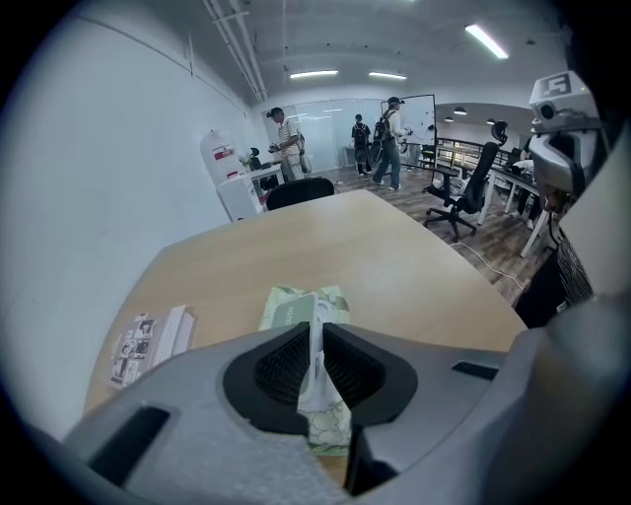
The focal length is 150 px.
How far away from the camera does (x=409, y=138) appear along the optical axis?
2.221 metres

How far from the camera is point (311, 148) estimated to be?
4152 mm

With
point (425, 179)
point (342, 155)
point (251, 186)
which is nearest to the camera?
point (251, 186)

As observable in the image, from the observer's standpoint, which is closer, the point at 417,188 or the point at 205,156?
the point at 205,156

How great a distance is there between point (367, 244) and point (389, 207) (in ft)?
0.676

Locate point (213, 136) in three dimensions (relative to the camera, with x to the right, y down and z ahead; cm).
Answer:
(-90.9, -101.0, 98.6)

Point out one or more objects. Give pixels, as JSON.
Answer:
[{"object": "pack", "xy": [309, 313]}]

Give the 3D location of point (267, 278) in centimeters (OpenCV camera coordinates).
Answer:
(-9.7, 5.9, 29.3)

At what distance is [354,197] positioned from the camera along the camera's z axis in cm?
54.3

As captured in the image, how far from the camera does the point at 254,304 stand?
247 millimetres

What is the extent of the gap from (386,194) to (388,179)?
45.43 inches

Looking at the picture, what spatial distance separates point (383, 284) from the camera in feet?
0.774

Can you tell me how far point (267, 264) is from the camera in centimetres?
32.8

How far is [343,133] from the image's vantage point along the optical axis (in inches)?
157.57

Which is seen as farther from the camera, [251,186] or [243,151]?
[243,151]

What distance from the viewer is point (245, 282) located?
0.294 meters

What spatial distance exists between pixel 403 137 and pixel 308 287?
3.571 m

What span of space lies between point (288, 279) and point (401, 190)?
304.5cm
